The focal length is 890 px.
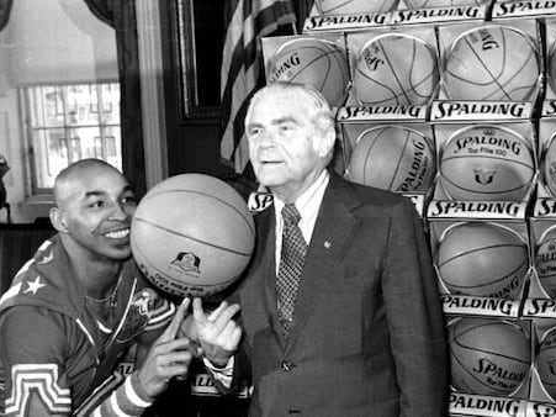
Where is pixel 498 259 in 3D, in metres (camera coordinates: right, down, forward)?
(0.83, 0.19, 3.38)

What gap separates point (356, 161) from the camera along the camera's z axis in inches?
138

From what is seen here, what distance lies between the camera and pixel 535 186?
3393 mm

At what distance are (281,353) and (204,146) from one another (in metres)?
4.53

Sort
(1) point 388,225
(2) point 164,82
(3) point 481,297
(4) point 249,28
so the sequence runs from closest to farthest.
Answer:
(1) point 388,225 → (3) point 481,297 → (4) point 249,28 → (2) point 164,82

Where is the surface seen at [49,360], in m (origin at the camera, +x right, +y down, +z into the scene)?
(-0.61, 0.41, 2.38)

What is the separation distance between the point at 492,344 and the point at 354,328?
137cm

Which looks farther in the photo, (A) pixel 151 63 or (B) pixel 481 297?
(A) pixel 151 63

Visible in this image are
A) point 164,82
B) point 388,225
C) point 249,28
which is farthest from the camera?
point 164,82

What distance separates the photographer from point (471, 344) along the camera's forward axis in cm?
345

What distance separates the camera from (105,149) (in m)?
7.51

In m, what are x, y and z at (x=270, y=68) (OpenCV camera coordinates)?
(-0.03, -0.58, 3.72)

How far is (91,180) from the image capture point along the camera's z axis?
8.41 feet

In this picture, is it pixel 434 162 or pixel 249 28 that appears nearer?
pixel 434 162

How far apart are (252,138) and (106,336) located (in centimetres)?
78

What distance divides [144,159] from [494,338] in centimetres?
402

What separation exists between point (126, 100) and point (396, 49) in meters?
3.78

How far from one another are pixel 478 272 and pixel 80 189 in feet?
5.23

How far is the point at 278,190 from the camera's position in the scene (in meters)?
2.35

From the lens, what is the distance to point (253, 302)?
2.39 meters

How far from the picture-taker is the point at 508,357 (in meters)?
3.42

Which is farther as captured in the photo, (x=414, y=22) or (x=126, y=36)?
(x=126, y=36)

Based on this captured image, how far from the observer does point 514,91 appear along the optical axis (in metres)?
3.36
